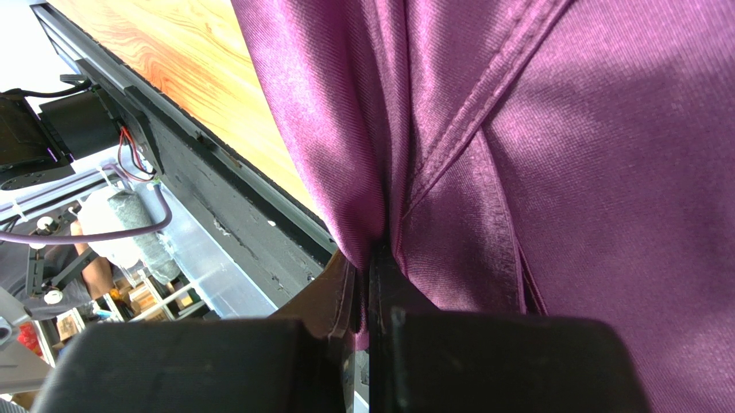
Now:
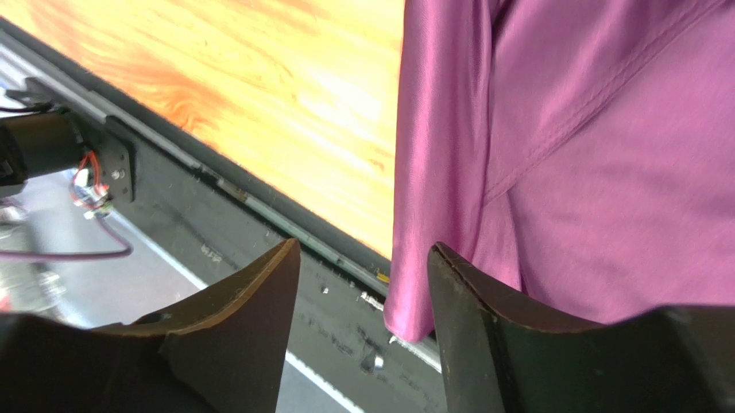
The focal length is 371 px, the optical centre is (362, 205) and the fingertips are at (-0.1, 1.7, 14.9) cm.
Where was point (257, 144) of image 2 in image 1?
[208, 101]
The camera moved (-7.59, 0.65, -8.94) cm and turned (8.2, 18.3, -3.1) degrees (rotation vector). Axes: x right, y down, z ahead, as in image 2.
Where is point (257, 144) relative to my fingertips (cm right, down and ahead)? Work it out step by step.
Match in image 1: (208, 101)
Lens distortion: small
Without the rotation = (208, 101) rotated by (-8.2, -18.3, 3.1) degrees = (57, 128)
Shift in x = 57 - 257 = -200 px
Pixels from centre = 57 - 362 = -305 px
Depth = (focal length × move right - pixels from centre × move ahead) / shift = (371 × (-7.59) - (-305) × (-8.94)) / (-200) = (-2815.89 - 2726.7) / (-200) = -5542.59 / (-200) = 27.7 cm
Right of the camera = (x - centre x) × depth / focal length = (257 - 362) × 27.7 / 371 = -7.8 cm
Down from the camera = (y - centre y) × depth / focal length = (144 - 205) × 27.7 / 371 = -4.6 cm
From the fingertips = (right, down, depth) - fingertips = (-7.8, -4.6, 27.7) - (-0.1, 1.7, 14.9) = (-7.7, -6.3, 12.8) cm
Between the fingers? no
